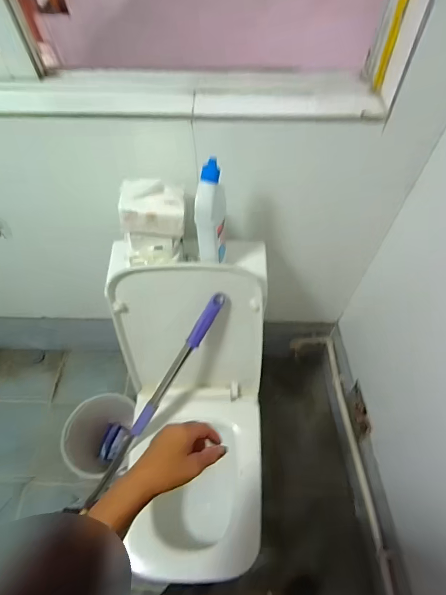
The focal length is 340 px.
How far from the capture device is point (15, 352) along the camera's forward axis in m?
1.591

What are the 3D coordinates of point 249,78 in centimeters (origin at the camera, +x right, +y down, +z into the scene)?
(5.2, -41.2, 68.9)

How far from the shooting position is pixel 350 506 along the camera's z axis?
117.2cm

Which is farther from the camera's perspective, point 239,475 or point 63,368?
point 63,368

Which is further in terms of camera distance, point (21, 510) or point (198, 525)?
point (21, 510)

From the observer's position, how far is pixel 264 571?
3.588 ft

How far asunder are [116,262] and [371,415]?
0.842 m

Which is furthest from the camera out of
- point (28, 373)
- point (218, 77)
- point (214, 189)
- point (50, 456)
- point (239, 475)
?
point (28, 373)

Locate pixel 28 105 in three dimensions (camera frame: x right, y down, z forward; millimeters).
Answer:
(-396, -388, 748)

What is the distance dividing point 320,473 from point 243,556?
23.41 inches

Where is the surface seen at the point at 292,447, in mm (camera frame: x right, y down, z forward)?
(276, 595, 1306)

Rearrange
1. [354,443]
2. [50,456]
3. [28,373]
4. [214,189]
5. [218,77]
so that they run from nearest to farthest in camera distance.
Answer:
[214,189] → [218,77] → [354,443] → [50,456] → [28,373]

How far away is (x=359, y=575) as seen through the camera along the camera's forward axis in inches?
41.23

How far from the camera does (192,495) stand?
3.003ft

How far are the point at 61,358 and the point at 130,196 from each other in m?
1.106

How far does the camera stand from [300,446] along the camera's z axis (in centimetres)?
130.5

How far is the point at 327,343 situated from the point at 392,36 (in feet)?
3.031

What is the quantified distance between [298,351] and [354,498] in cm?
56.0

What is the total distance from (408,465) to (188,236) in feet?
2.566

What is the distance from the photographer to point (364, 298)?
40.72 inches

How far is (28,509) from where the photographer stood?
1.198 m

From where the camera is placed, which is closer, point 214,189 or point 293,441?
point 214,189

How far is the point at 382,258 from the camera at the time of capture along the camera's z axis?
905 mm
